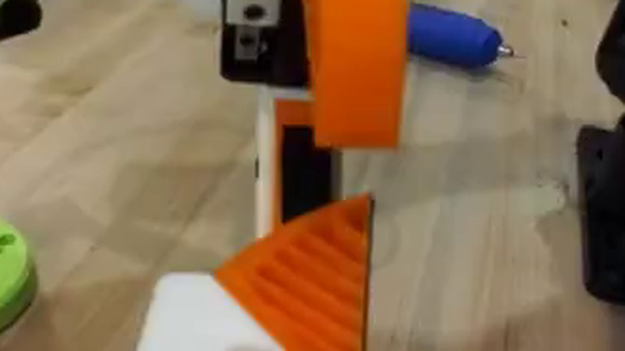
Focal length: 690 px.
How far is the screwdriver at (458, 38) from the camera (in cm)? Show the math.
True span ≈ 4.5 cm
Edge pixels: (452, 65), (465, 16)
Apparent span = √((465 − 452)² + (65 − 16)²) = 51 px
Depth = focal length × true span / apparent span = 690 × 4.5 / 51 = 60.9 cm
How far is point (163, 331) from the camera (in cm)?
11.4
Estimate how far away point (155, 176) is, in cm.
46.1
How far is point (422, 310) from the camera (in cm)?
39.5
